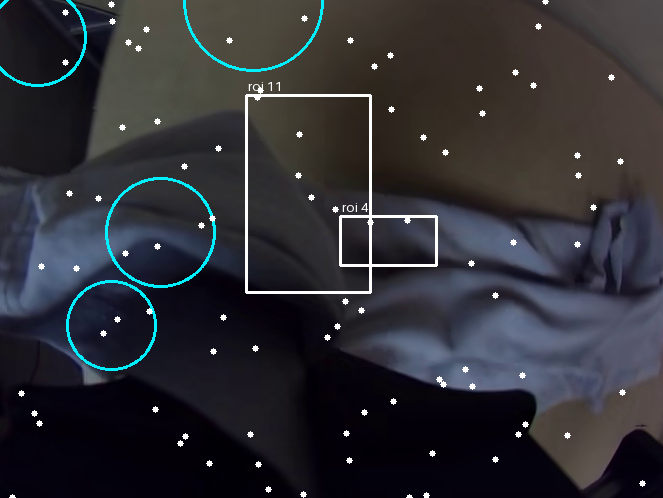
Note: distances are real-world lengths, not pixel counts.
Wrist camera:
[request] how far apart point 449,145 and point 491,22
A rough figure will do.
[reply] My estimate is 15 cm.
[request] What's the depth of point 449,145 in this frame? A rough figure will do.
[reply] Approximately 22 cm.
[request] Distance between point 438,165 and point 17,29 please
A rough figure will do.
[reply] It's about 48 cm.
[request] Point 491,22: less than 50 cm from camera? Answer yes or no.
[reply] yes
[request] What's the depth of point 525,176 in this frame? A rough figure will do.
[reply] That's 24 cm.
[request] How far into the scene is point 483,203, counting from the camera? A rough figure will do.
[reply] Its depth is about 23 cm.
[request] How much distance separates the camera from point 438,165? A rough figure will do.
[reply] Somewhere near 22 cm.
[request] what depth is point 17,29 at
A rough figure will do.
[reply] I'd estimate 21 cm.
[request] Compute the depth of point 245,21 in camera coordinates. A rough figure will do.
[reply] About 20 cm.
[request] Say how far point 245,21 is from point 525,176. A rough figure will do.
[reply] Approximately 24 cm.
